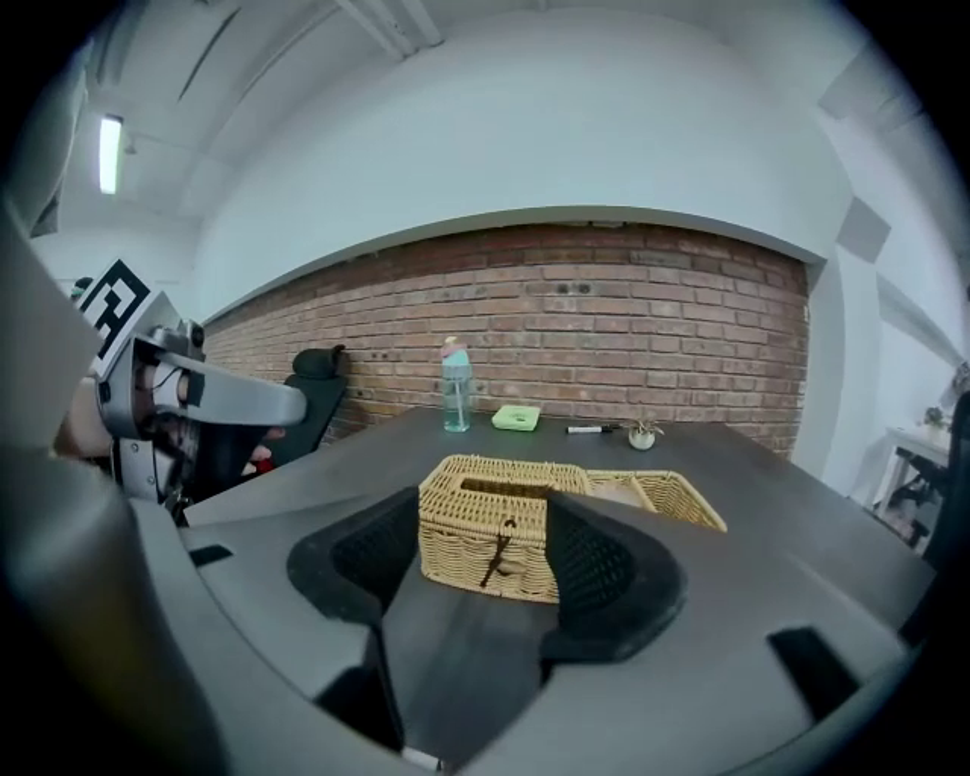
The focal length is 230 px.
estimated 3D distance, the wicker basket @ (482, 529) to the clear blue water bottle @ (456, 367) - 49 cm.
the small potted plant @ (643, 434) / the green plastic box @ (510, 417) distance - 37 cm.
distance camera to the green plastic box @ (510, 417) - 68 cm.
